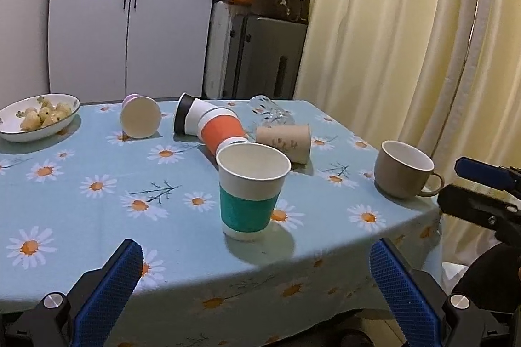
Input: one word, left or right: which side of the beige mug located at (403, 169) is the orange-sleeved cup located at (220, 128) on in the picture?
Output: left
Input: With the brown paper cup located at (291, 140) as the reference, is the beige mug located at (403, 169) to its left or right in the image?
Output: right
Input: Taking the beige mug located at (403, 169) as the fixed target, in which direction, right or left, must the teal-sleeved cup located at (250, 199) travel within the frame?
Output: right
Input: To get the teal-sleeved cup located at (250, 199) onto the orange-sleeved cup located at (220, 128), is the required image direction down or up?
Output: up
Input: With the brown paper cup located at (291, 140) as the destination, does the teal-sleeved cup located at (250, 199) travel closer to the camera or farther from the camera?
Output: farther
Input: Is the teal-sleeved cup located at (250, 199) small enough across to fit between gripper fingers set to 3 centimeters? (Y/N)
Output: N
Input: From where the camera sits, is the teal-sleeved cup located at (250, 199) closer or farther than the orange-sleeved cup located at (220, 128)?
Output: closer
